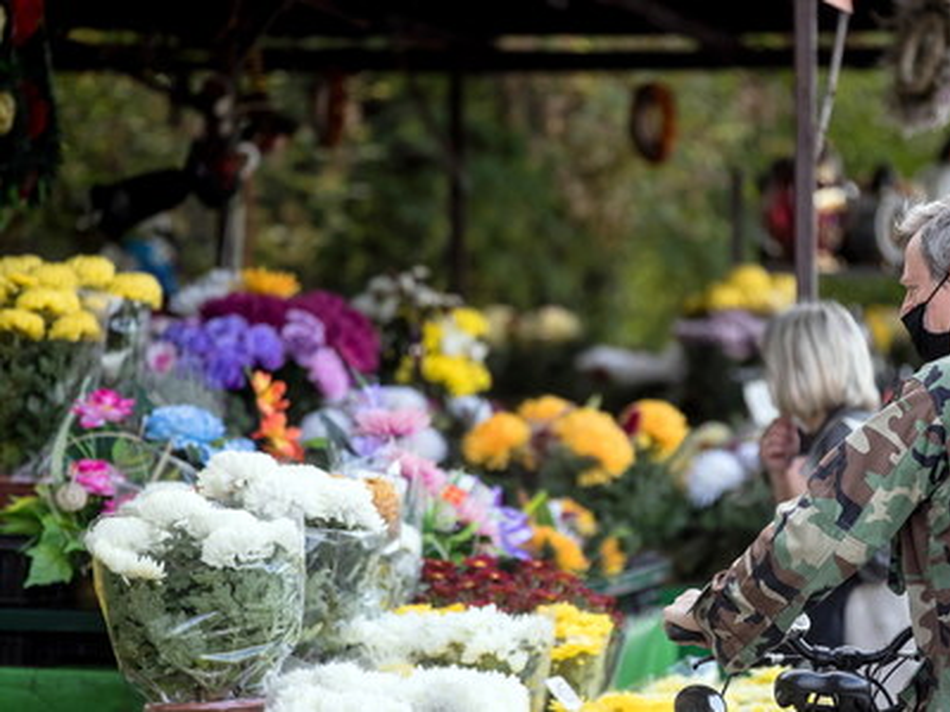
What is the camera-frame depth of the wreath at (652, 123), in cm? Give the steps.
Edge pixels: (652, 81), (652, 163)
Real size across the line of sight ≈ 40.4 cm
Size in the image = 163 − 81 = 82 px
Focal length ≈ 4150 px
Distance from the camera = focal length × real size ÷ size in the image = 4150 × 40.4 ÷ 82 = 2044.6 cm
